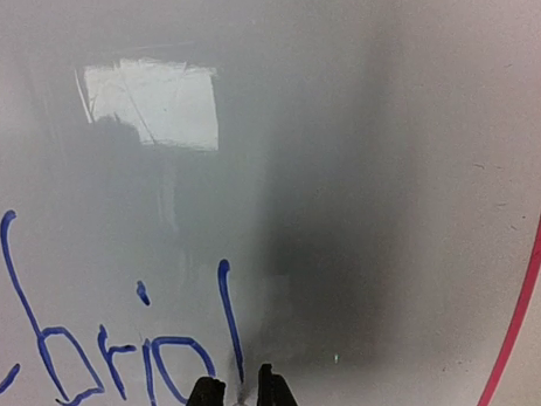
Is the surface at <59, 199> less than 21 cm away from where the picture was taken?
Yes.
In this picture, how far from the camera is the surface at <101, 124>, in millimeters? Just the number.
109
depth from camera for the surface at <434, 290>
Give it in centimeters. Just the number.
13.2
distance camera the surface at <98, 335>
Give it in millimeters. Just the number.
135
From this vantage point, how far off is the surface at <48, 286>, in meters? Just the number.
0.128
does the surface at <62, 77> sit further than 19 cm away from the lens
No.
